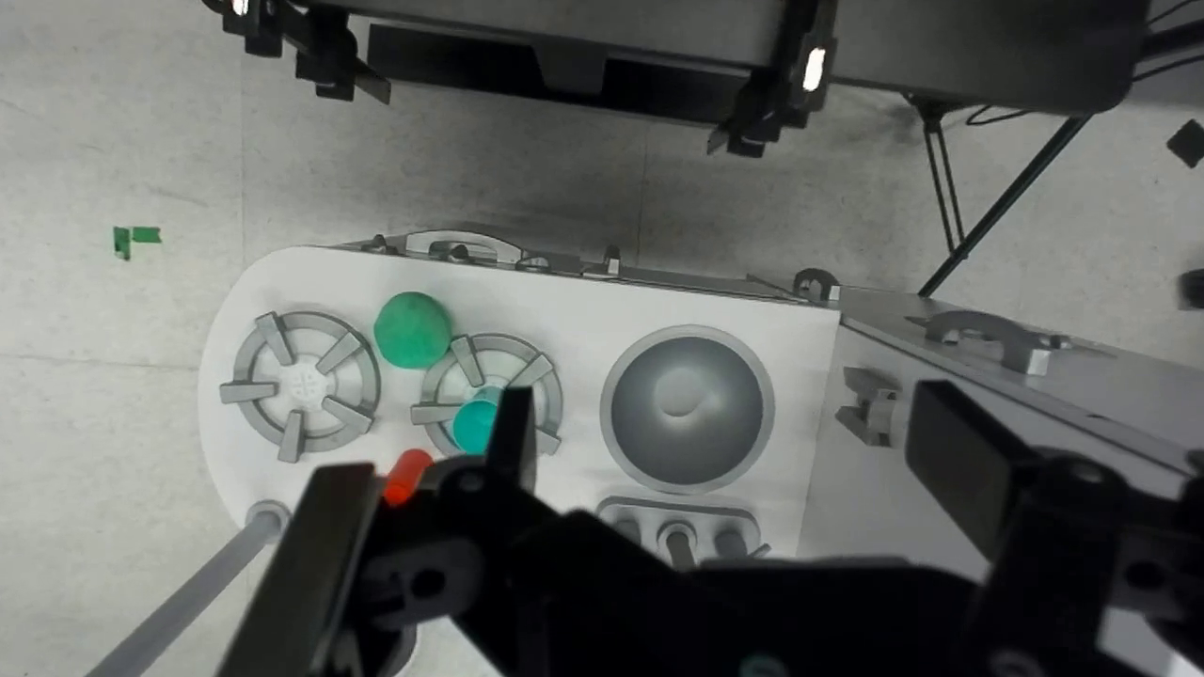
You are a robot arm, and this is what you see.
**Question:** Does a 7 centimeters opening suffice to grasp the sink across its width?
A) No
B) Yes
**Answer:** A)

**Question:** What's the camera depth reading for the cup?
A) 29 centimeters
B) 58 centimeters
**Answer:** B)

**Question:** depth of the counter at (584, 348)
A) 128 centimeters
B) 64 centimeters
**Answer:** B)

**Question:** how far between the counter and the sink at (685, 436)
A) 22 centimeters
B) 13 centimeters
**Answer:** B)

